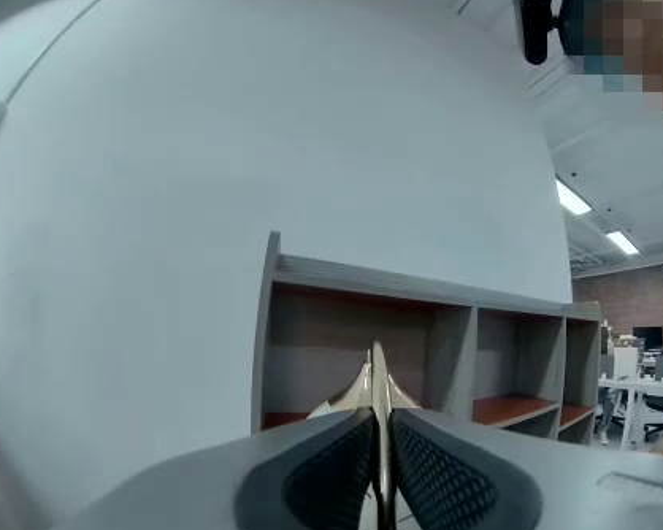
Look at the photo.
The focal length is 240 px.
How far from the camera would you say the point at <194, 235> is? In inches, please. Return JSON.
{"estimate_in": 16.1}
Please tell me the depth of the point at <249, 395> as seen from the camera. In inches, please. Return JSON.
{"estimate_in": 14.0}
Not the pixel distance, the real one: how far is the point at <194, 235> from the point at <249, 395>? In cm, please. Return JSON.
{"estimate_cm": 28.4}
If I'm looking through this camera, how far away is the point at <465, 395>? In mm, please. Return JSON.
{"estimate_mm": 297}
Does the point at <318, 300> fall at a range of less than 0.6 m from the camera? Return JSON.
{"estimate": true}
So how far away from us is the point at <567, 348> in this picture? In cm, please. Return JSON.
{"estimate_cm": 47.5}
